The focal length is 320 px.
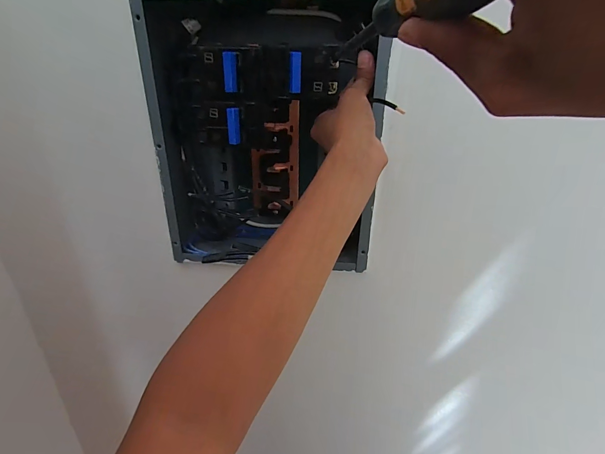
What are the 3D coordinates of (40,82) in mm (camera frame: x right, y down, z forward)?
(-367, -201, 448)

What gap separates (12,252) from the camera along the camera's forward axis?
49.6 centimetres

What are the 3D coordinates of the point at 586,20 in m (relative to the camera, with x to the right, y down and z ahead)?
(0.073, -0.053, 0.084)

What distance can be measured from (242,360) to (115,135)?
475mm

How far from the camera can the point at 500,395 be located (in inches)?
59.28

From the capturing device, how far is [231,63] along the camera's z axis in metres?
0.308

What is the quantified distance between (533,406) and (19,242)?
6.363 feet

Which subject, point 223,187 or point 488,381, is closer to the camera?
point 223,187

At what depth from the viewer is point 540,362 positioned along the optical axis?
60.80 inches

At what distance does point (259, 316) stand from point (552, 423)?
1833mm

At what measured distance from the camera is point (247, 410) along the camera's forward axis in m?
0.223

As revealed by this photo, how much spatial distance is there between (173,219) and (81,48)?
1.038 ft

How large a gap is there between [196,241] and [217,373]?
28.0 cm

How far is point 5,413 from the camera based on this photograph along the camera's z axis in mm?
517

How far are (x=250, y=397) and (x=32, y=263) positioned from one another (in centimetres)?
48.6

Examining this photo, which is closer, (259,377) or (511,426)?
(259,377)

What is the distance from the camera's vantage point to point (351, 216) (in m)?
0.285

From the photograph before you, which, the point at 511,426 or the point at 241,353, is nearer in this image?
the point at 241,353

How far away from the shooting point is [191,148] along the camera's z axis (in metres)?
0.408

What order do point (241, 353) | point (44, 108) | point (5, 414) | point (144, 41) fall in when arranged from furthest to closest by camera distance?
point (5, 414)
point (44, 108)
point (144, 41)
point (241, 353)

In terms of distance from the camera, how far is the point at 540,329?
61.84 inches

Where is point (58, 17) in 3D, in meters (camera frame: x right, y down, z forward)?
(-0.340, -0.292, 0.445)

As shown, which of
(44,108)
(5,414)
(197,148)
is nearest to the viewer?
(197,148)
